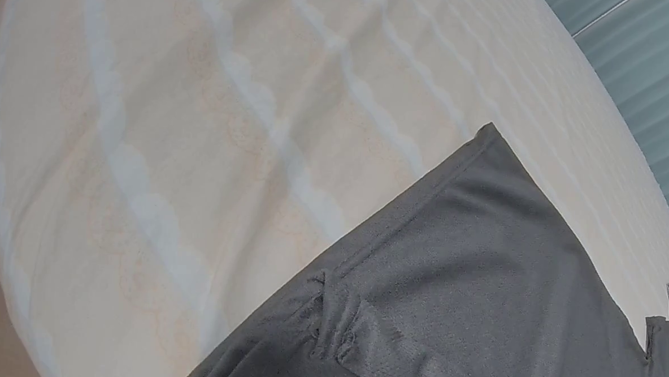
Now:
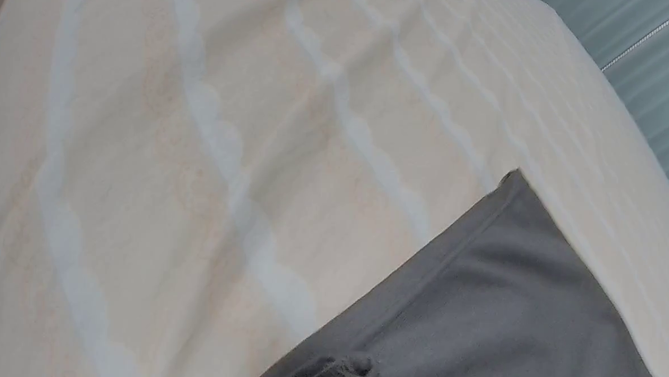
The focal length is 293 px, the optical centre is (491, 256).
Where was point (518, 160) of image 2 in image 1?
[491, 116]
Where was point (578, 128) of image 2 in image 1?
[546, 90]
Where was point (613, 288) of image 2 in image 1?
[577, 227]
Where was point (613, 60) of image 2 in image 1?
[588, 24]
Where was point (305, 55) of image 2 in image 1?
[313, 29]
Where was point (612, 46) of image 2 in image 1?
[587, 10]
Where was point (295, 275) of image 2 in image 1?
[327, 195]
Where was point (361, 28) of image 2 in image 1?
[354, 4]
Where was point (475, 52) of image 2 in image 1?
[452, 22]
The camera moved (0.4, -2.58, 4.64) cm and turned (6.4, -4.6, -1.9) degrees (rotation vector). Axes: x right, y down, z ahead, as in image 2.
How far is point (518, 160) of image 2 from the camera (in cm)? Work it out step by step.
Match in image 1: (491, 116)
Lens distortion: too large to triangulate
Depth ≈ 25.5 cm
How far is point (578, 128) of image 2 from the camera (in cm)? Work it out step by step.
Match in image 1: (546, 90)
Lens distortion: too large to triangulate
Depth ≈ 41.6 cm
